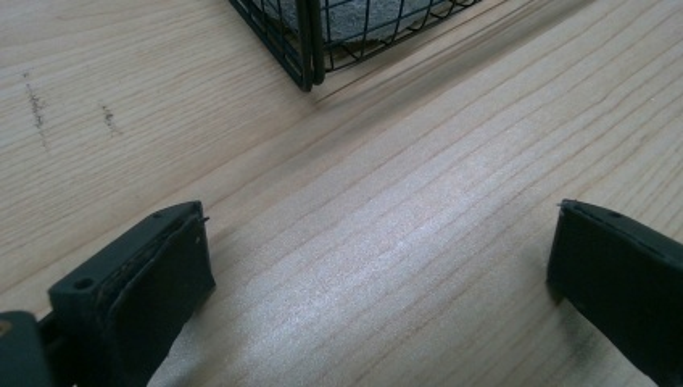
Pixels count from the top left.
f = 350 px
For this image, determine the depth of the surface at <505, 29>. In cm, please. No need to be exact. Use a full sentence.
The distance from the camera to the surface at <505, 29> is 14 cm.

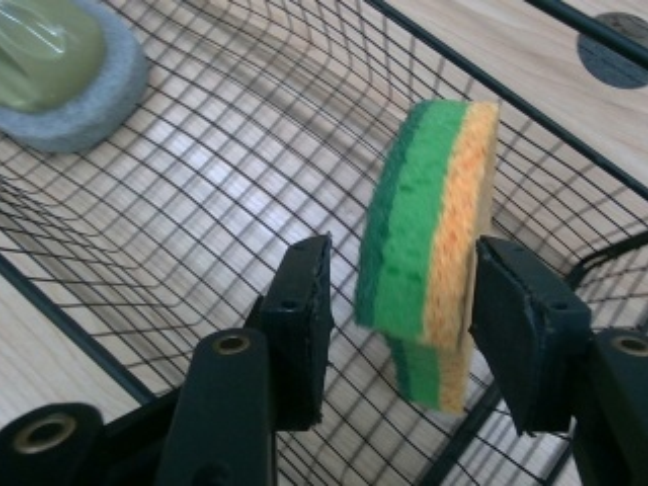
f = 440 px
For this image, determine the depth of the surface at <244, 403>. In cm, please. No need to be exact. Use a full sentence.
The distance from the camera to the surface at <244, 403> is 6 cm.

